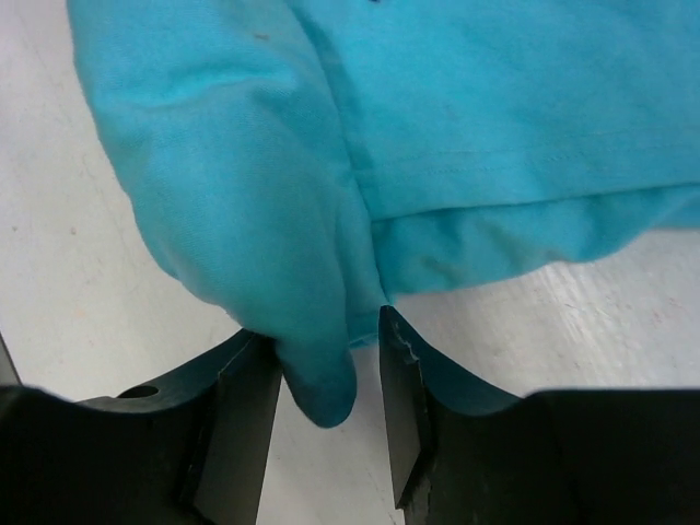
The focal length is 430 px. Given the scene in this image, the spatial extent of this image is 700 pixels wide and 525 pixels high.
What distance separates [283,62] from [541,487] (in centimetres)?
11.7

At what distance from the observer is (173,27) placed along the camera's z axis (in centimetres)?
10.8

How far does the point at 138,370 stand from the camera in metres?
0.203

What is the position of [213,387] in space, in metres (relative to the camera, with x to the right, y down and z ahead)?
(-0.025, 0.022, 0.078)

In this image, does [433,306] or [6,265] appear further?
[6,265]

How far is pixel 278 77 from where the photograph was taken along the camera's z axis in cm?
11.6

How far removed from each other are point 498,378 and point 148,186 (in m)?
0.134

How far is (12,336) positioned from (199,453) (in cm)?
22.0

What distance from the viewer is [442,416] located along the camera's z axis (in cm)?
5.4

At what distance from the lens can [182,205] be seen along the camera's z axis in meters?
0.101

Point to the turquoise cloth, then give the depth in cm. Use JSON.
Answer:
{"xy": [253, 209], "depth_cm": 10.4}

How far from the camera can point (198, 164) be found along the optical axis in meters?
0.101

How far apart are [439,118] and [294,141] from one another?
0.057 m

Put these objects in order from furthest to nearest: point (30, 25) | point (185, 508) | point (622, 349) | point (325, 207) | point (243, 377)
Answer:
point (30, 25) > point (622, 349) > point (325, 207) > point (243, 377) > point (185, 508)

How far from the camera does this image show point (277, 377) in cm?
13.0

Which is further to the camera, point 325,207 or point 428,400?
point 325,207

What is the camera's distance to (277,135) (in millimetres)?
111

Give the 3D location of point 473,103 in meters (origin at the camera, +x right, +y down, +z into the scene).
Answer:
(0.041, -0.056, 0.144)
